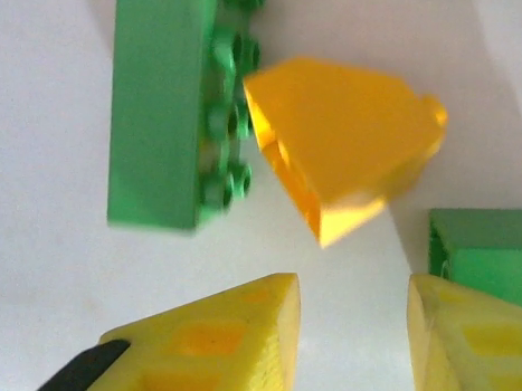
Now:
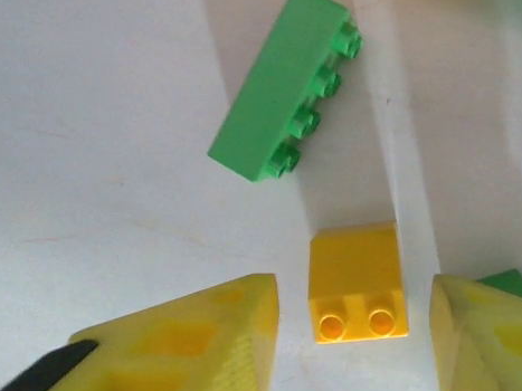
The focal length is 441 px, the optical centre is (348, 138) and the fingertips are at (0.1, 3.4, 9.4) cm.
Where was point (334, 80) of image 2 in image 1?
[247, 47]
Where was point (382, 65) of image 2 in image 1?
[314, 22]
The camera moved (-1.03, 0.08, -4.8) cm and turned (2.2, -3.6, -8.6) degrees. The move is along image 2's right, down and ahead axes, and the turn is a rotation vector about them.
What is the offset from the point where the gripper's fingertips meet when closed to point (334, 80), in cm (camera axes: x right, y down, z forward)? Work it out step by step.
Match in image 1: (247, 47)
Lens distortion: small
With the camera's turn undone = (247, 47) rotated by (-2.2, 3.6, 8.6) degrees = (289, 54)
Parallax in x = 289 − 334 = -45 px
Pixels from centre = 289 − 348 = -59 px
Depth = (focal length × move right − pixels from centre × move ahead) ÷ parallax = (441 × (-1.03) − (-59) × (-4.8)) ÷ (-45) = (-454.23 − 283.2) ÷ (-45) = -737.43 ÷ (-45) = 16.4 cm
Right of the camera = (x − centre x) × depth ÷ focal length = (334 − 348) × 16.4 ÷ 441 = -0.5 cm
Down from the camera = (y − centre y) × depth ÷ focal length = (80 − 138) × 16.4 ÷ 441 = -2.2 cm
From the fingertips = (right, down, depth) − fingertips = (-0.5, -2.2, 16.4) − (0.1, 3.4, 9.4) = (-0.6, -5.6, 7.0) cm
Between the fingers? no
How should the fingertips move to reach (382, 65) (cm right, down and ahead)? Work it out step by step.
Match in image 1: (314, 22)
Lens distortion: small
With the camera's turn undone = (314, 22) rotated by (-2.2, 3.6, 8.6) degrees = (358, 38)
Parallax in y = 38 − 65 = -27 px
Pixels from centre = 38 − 138 = -100 px
Depth = (focal length × move down − pixels from centre × move ahead) ÷ parallax = (441 × 0.08 − (-100) × (-4.8)) ÷ (-27) = (35.28 − 480) ÷ (-27) = -444.72 ÷ (-27) = 16.5 cm
Right of the camera = (x − centre x) × depth ÷ focal length = (382 − 348) × 16.5 ÷ 441 = 1.3 cm
Down from the camera = (y − centre y) × depth ÷ focal length = (65 − 138) × 16.5 ÷ 441 = -2.7 cm
From the fingertips = (right, down, depth) − fingertips = (1.3, -2.7, 16.5) − (0.1, 3.4, 9.4) = (1.2, -6.1, 7.1) cm
Between the fingers? no
